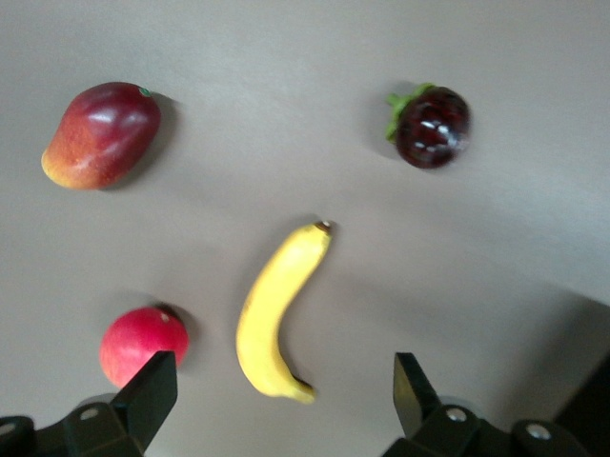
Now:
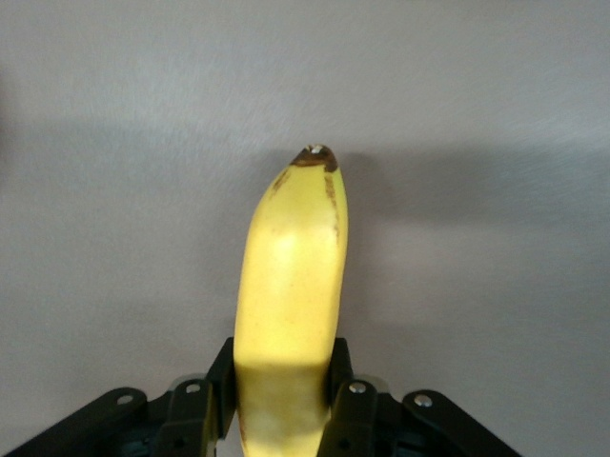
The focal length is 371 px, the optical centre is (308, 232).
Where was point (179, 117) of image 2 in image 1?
[265, 170]
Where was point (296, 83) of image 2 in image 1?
[322, 174]
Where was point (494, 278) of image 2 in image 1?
[380, 282]
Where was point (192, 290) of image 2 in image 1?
[244, 248]
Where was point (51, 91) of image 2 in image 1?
[208, 138]
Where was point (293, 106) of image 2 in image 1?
[317, 183]
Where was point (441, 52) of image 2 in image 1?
[385, 182]
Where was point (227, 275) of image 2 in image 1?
[263, 246]
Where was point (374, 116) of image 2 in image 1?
[350, 199]
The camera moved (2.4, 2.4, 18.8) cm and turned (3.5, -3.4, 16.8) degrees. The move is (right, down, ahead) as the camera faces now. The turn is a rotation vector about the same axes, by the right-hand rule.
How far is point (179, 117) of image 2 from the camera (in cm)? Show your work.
In image 1: (265, 170)
Lens distortion: small
Corrected for the turn = (265, 170) rotated by (-3.5, 3.4, -16.8) degrees = (275, 205)
Disparity in x = 275 - 179 = 96 px
Pixels from centre = 275 - 308 = -33 px
Depth = (focal length * move right - pixels from centre * move ahead) / disparity = (371 * 2.4 - (-33) * 18.8) / 96 = (890.4 - (-620.4)) / 96 = 1510.8 / 96 = 15.7 cm
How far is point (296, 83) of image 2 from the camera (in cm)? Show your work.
In image 1: (322, 174)
Lens distortion: small
Corrected for the turn = (322, 174) rotated by (-3.5, 3.4, -16.8) degrees = (330, 192)
Disparity in y = 192 - 83 = 109 px
Pixels from centre = 192 - 232 = -40 px
Depth = (focal length * move down - pixels from centre * move ahead) / disparity = (371 * 2.4 - (-40) * 18.8) / 109 = (890.4 - (-752)) / 109 = 1642.4 / 109 = 15.1 cm
